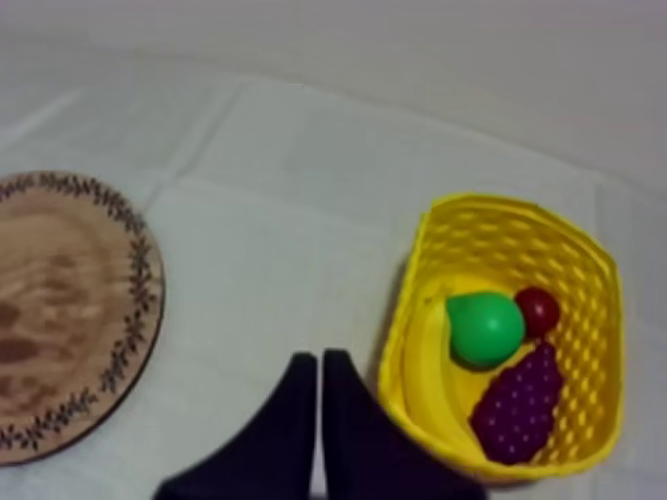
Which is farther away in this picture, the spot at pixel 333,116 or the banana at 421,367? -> the spot at pixel 333,116
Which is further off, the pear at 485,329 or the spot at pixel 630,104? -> the spot at pixel 630,104
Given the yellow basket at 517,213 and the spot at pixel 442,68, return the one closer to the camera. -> the yellow basket at 517,213
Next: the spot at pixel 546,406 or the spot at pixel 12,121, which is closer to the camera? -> the spot at pixel 546,406
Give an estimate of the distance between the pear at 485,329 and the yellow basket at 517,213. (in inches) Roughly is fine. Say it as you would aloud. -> four inches
